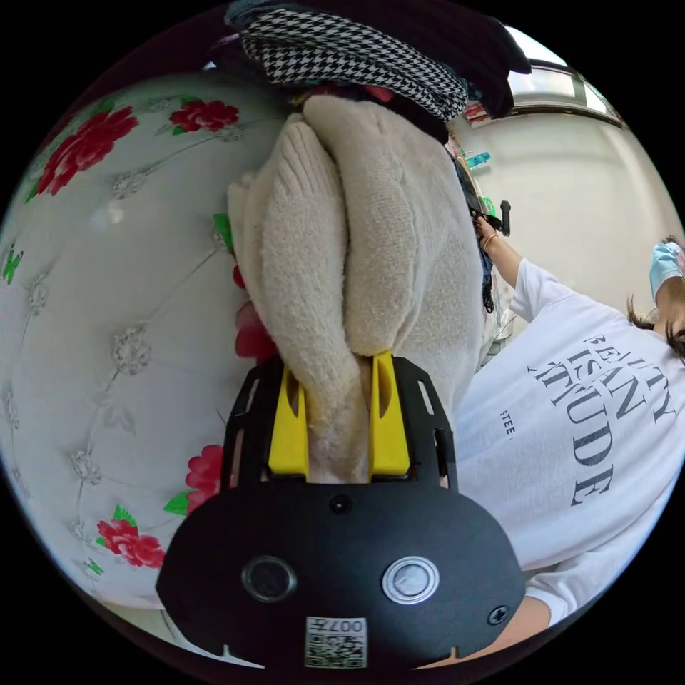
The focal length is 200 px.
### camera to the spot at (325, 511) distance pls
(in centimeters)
The camera is 4.4 cm from the spot at (325, 511).

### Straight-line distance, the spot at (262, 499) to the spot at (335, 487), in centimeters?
Around 2.2 cm.

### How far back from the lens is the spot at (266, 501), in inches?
Roughly 1.8 in.

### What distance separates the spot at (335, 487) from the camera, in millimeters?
Close to 50 mm.

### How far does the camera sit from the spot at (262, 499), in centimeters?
4.5 cm.

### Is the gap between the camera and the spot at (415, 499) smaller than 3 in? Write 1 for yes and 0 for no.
1

